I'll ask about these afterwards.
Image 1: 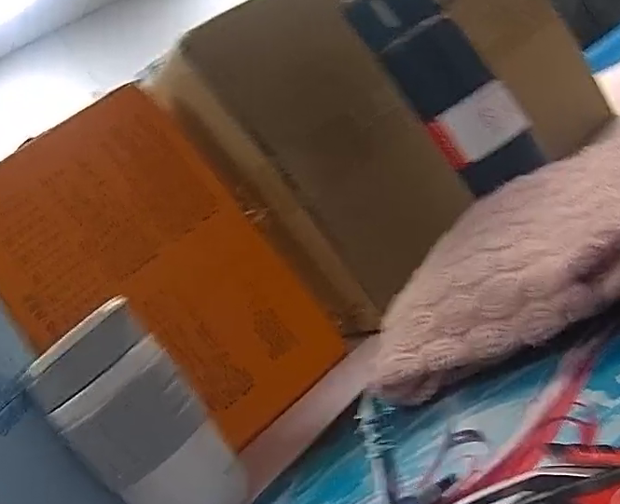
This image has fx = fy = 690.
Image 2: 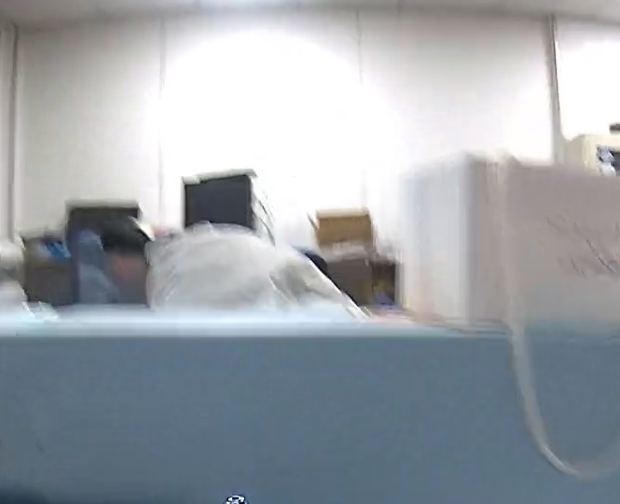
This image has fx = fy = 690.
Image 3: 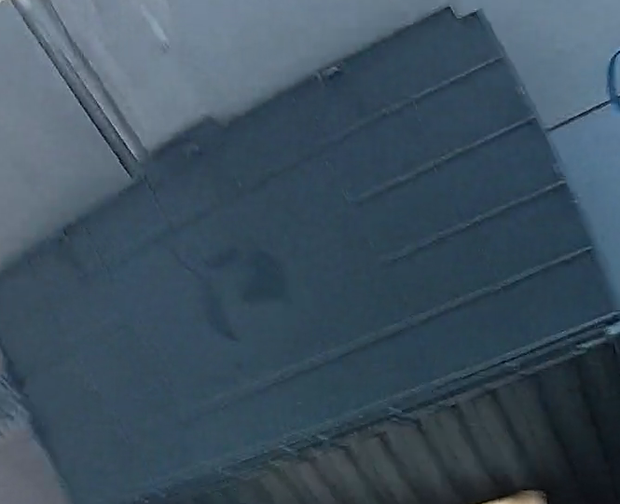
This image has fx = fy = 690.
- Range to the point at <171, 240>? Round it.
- about 22 cm
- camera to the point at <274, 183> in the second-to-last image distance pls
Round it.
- about 387 cm
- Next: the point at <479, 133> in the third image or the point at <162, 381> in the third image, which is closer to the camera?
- the point at <479, 133> in the third image
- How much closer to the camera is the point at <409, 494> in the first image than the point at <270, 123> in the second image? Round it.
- 363 cm
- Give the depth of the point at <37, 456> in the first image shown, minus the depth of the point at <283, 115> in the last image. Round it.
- 19 cm
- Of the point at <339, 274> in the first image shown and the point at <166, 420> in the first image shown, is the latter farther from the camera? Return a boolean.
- false
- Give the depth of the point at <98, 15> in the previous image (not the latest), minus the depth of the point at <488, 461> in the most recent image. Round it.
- 378 cm
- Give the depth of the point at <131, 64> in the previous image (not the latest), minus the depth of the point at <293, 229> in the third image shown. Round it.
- 382 cm
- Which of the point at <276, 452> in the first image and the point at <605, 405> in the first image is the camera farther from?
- the point at <276, 452> in the first image
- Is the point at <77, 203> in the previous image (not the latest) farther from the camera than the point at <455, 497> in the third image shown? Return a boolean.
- true
